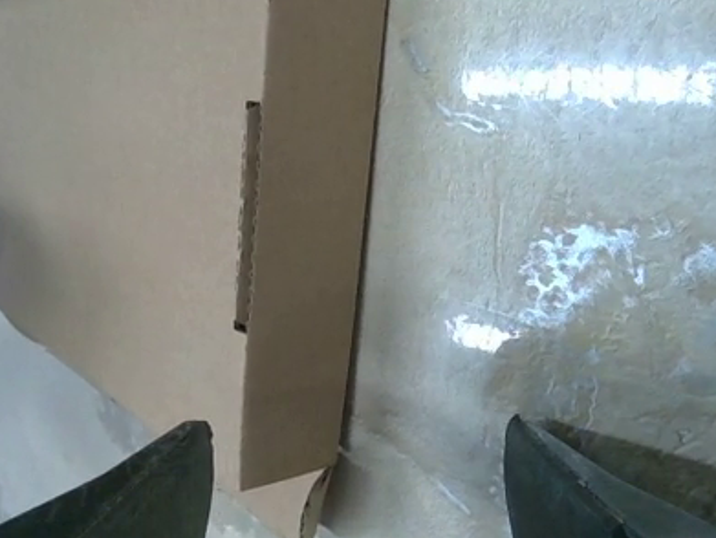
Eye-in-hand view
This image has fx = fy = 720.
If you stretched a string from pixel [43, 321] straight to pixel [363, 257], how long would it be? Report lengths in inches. 5.6 inches.
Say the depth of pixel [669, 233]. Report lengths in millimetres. 123 millimetres.
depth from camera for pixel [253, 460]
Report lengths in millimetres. 170 millimetres.
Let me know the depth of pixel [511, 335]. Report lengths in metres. 0.148 metres.
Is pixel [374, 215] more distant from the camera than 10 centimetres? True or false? True.
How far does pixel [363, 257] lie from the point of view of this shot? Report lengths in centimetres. 17.9 centimetres.
